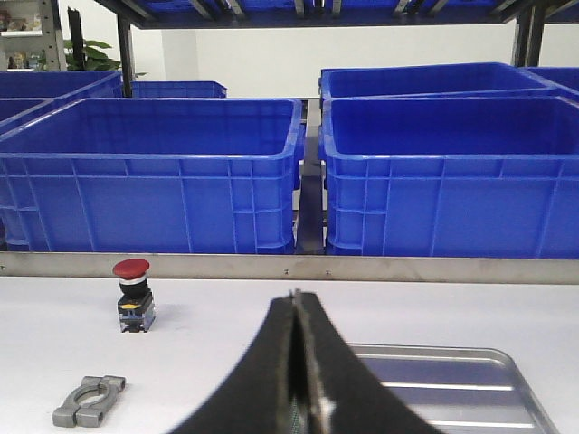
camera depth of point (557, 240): 571 millimeters
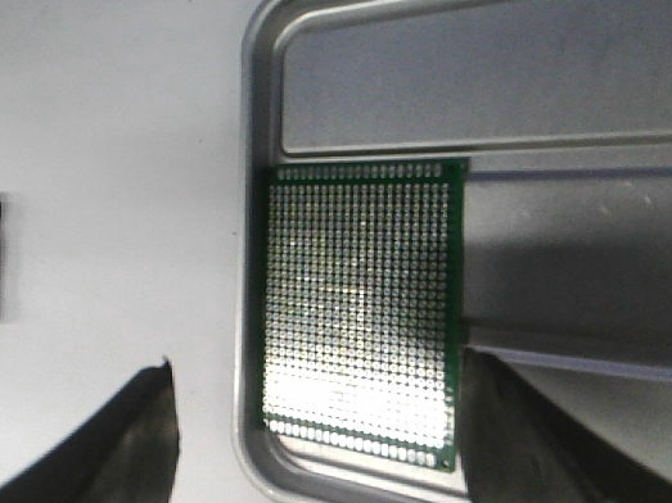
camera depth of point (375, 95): 171 millimeters
